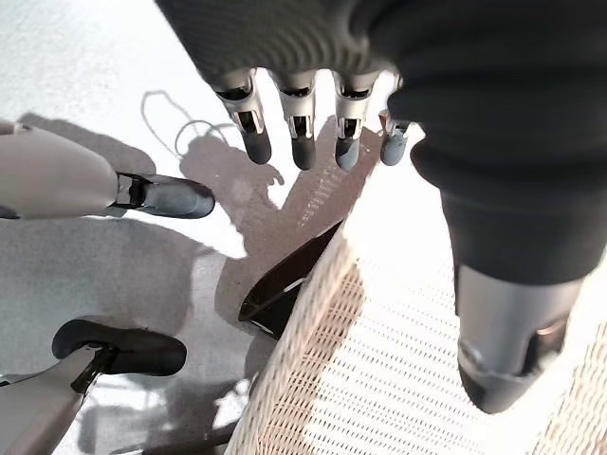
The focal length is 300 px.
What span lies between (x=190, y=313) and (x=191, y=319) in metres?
0.01

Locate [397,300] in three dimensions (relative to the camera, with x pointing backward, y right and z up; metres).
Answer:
(-0.299, 0.088, -0.057)

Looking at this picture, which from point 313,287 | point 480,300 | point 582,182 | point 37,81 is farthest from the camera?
point 37,81

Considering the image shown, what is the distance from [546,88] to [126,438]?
688 millimetres

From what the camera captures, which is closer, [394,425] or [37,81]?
[394,425]

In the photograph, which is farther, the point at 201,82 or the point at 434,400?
the point at 201,82

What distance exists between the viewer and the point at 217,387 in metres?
0.55

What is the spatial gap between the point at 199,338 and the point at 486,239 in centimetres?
55.3

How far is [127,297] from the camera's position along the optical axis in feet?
1.63

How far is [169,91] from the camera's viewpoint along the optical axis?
48.1 centimetres

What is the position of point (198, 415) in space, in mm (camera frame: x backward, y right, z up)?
(-544, -203, -313)

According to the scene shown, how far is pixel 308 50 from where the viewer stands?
0.07 meters

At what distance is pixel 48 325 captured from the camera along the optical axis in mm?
470

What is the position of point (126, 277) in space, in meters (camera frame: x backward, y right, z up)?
(-0.495, -0.305, -0.054)

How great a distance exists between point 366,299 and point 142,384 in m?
0.45

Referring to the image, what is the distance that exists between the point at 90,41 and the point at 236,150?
0.26 meters

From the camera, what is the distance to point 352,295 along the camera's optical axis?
285mm

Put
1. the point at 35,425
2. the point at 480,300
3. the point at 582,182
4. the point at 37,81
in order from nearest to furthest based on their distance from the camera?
1. the point at 582,182
2. the point at 480,300
3. the point at 35,425
4. the point at 37,81

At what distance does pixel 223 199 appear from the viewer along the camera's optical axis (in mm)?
524

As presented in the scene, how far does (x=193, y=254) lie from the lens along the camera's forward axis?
1.701 feet

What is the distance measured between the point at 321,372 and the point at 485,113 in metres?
0.28

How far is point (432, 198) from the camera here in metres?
0.28

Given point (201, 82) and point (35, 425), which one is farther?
point (201, 82)
